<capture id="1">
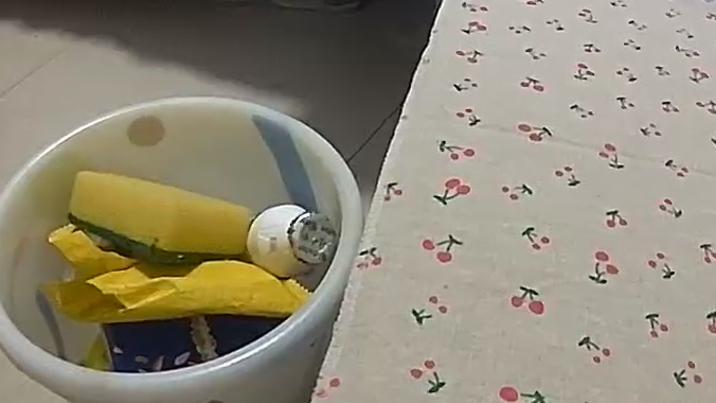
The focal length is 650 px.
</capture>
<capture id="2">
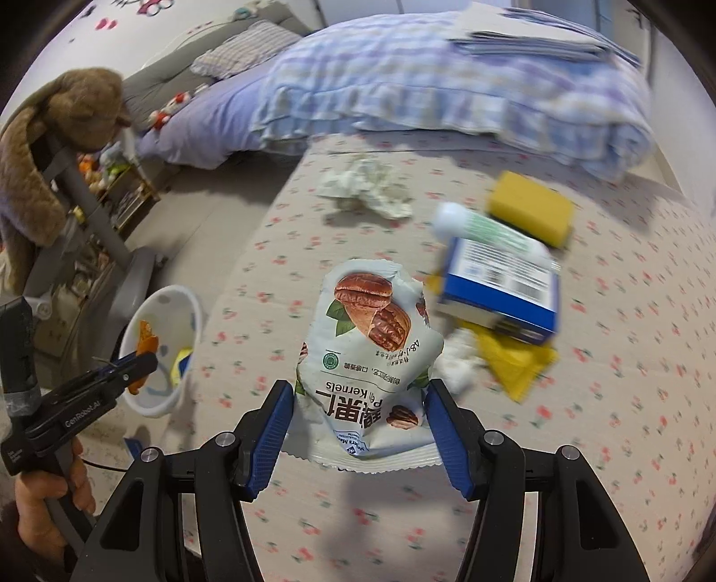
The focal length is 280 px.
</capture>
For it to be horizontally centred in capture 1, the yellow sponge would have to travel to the right.
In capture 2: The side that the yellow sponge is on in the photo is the right.
